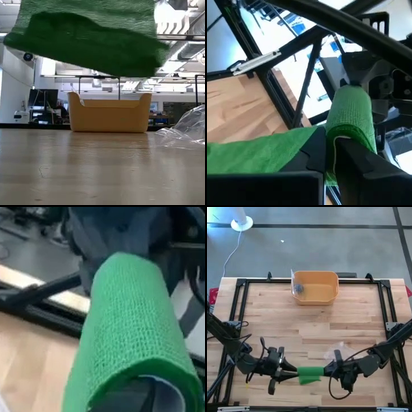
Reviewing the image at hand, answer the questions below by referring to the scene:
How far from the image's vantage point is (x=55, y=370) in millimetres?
573

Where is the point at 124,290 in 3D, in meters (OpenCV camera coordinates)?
(0.009, -0.008, 0.147)

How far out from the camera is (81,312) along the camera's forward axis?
0.710 m

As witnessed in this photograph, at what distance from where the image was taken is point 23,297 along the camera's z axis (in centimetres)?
63.7

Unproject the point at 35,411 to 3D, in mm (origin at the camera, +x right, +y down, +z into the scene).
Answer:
(-87, 135, 481)

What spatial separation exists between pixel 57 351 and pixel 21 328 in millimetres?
75

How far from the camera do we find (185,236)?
0.252 metres

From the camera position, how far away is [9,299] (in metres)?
0.638

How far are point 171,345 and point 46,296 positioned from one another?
1.769ft

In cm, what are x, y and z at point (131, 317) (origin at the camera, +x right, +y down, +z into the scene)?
(1.0, 0.3, 12.3)

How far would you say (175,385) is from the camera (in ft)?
0.335

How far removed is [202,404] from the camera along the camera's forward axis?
0.104 m

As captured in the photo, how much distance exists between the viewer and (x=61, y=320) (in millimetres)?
668

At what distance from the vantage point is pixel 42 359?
1.909 feet
